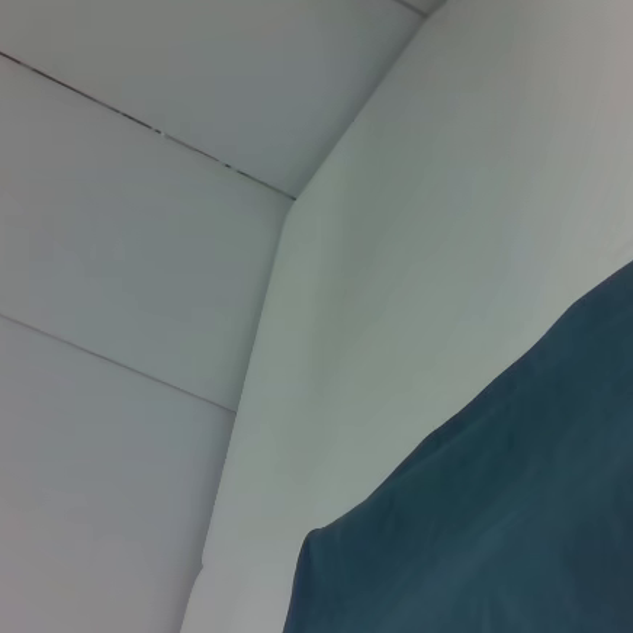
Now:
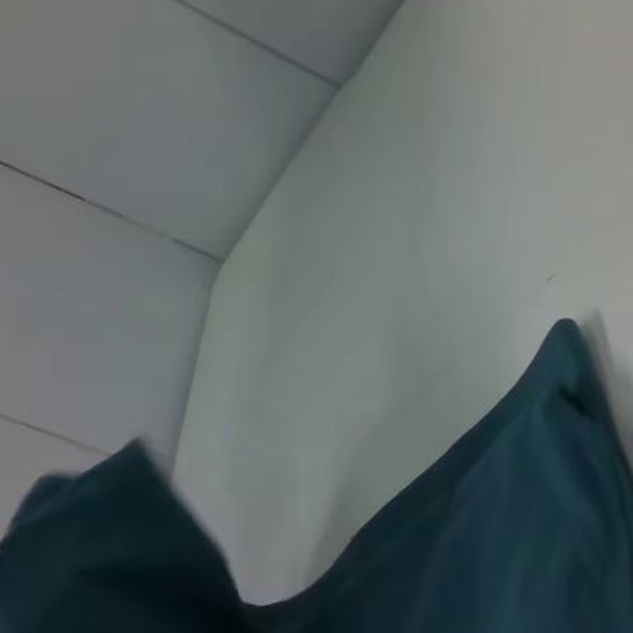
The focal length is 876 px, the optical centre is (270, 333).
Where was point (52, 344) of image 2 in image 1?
[122, 276]
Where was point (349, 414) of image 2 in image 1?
[428, 359]
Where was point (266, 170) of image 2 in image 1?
[342, 104]
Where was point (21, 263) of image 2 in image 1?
[92, 193]
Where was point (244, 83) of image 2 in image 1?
[325, 11]
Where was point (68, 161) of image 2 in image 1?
[141, 90]
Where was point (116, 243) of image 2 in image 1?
[186, 176]
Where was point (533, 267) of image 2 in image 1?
out of view
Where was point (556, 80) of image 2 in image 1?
out of view
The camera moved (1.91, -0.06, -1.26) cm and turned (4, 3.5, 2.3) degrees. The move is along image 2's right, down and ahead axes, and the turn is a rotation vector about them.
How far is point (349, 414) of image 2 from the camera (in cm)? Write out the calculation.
Match in image 1: (428, 359)
Lens distortion: small
Corrected for the turn = (428, 359) rotated by (-4, -3.5, -2.3) degrees = (376, 415)
Disparity in x = 376 - 349 = 27 px
Pixels from centre = 376 - 270 = 106 px
Depth = (focal length * move right - pixels from centre * move ahead) / disparity = (876 * 1.91 - 106 * (-1.26)) / 27 = (1673.16 - (-133.56)) / 27 = 1806.72 / 27 = 66.9 cm
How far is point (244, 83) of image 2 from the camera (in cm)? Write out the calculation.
Match in image 1: (325, 11)
Lens distortion: small
Corrected for the turn = (325, 11) rotated by (-4, -3.5, -2.3) degrees = (259, 78)
Disparity in x = 259 - 244 = 15 px
Pixels from centre = 259 - 270 = -11 px
Depth = (focal length * move right - pixels from centre * move ahead) / disparity = (876 * 1.91 - (-11) * (-1.26)) / 15 = (1673.16 - 13.86) / 15 = 1659.3 / 15 = 110.6 cm
